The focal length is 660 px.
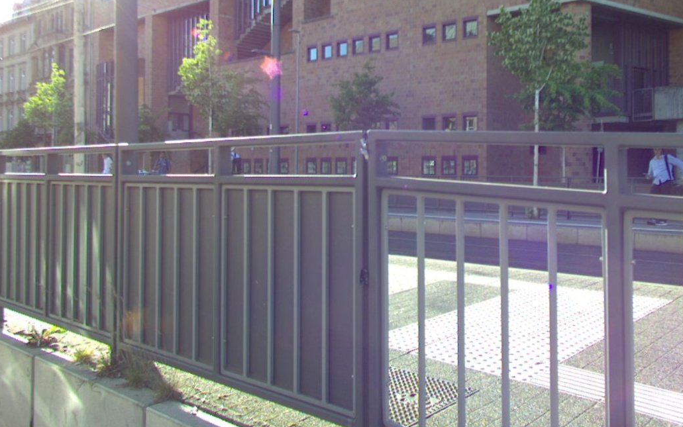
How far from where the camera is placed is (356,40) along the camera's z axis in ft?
116

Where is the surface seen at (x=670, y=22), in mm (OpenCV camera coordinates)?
(15692, -8817, 30260)

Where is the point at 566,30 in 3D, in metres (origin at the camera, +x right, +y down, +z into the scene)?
(5.16, -4.07, 14.60)

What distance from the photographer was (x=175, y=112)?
178ft

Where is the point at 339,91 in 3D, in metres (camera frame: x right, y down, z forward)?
(-0.07, -5.58, 30.63)

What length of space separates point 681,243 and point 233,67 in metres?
36.1

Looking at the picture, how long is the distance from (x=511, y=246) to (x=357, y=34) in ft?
83.4

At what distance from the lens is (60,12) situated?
5932 centimetres

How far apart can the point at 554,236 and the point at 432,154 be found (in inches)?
804

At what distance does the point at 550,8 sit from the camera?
1389cm

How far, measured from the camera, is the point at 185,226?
16.5 m

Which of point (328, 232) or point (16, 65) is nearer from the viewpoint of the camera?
point (328, 232)

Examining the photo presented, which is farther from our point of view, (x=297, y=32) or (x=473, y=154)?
(x=297, y=32)

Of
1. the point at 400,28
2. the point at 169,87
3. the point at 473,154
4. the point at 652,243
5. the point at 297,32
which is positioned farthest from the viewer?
the point at 169,87

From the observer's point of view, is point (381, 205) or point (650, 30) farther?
point (650, 30)

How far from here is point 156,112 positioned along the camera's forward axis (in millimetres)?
50349

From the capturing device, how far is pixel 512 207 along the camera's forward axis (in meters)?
15.7

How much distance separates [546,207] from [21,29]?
6527 centimetres

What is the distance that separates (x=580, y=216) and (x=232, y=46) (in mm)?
34641

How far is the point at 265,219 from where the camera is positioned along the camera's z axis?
57.2 feet

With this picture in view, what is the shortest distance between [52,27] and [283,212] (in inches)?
2118

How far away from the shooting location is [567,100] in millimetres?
24496

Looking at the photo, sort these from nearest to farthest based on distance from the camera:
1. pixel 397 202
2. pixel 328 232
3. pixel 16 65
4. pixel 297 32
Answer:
pixel 328 232
pixel 397 202
pixel 297 32
pixel 16 65
